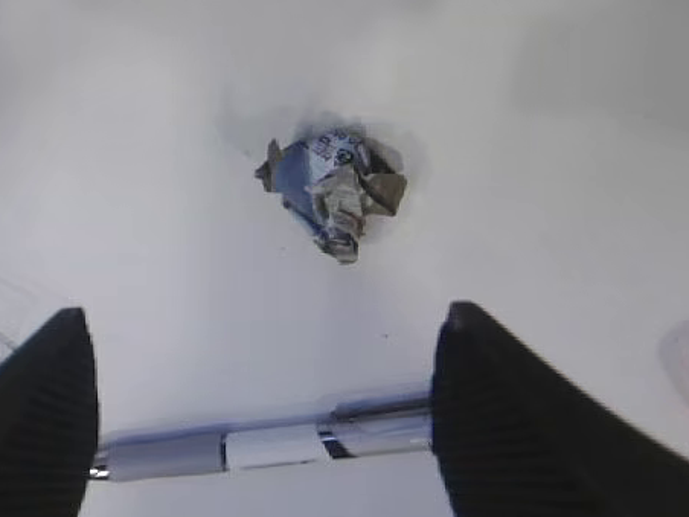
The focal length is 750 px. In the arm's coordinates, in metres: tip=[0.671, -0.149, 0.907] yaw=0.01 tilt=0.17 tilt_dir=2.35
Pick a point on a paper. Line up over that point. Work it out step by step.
Paper: pixel (333, 188)
Where the gripper would land: (295, 151)
Gap right in the picture ≈ 0.011 m
Gap up in the picture ≈ -0.007 m
Picture right, in the arm's axes = (cos(yaw), sin(yaw)) = (cos(0.01), sin(0.01)) = (1.000, 0.010)
Picture up, in the arm's axes = (-sin(yaw), cos(yaw)) = (-0.010, 1.000)
Move = gap right · picture right + gap up · picture up = 0.011 · (1.000, 0.010) + (-0.007) · (-0.010, 1.000) = (0.011, -0.007) m
Target = tip + move = (0.671, -0.149) + (0.011, -0.007) = (0.682, -0.156) m
Length of the move = √(0.011² + (-0.007)²) = 0.013 m
Lined up already (within 0.02 m)? 0.013 < 0.02, so yes
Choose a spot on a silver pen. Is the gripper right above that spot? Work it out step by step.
Silver pen: pixel (250, 450)
Where the gripper would land: (295, 151)
Gap right in the picture ≈ -0.013 m
Gap up in the picture ≈ -0.097 m
Picture right, in the arm's axes = (cos(yaw), sin(yaw)) = (cos(0.01), sin(0.01)) = (1.000, 0.010)
Picture up, in the arm's axes = (-sin(yaw), cos(yaw)) = (-0.010, 1.000)
Move = gap right · picture right + gap up · picture up = -0.013 · (1.000, 0.010) + (-0.097) · (-0.010, 1.000) = (-0.012, -0.097) m
Target = tip + move = (0.671, -0.149) + (-0.012, -0.097) = (0.659, -0.246) m
Length of the move = √((-0.012)² + (-0.097)²) = 0.098 m
Lined up (within 0.02 m)? 0.098 ≥ 0.02, so no
